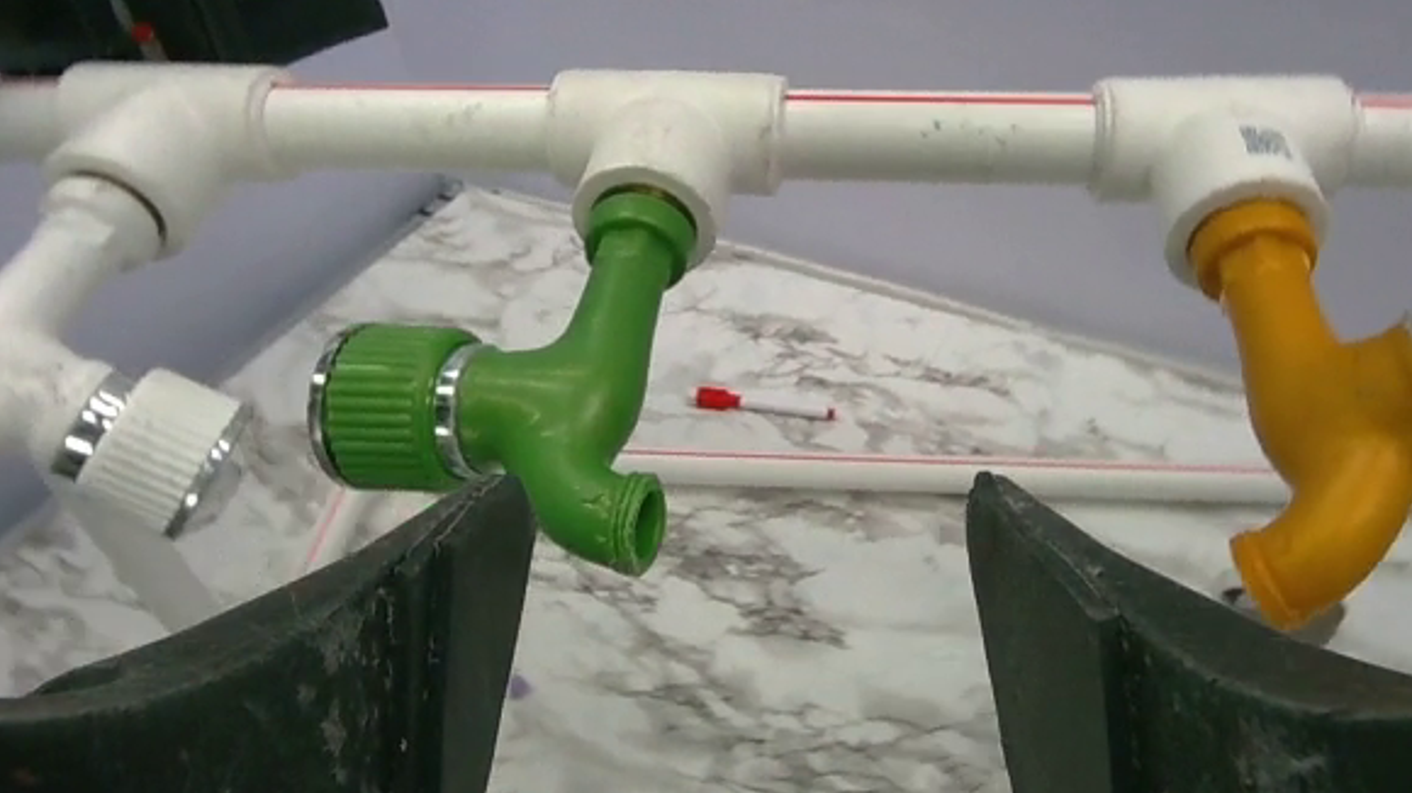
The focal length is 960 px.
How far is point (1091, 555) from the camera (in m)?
0.11
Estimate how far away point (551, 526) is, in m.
0.18
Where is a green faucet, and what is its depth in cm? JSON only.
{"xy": [424, 409], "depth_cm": 19.5}
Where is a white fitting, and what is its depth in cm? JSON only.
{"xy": [1220, 161], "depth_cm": 22.6}
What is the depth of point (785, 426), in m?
0.71
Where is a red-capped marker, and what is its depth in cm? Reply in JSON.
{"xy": [712, 397], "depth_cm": 71.8}
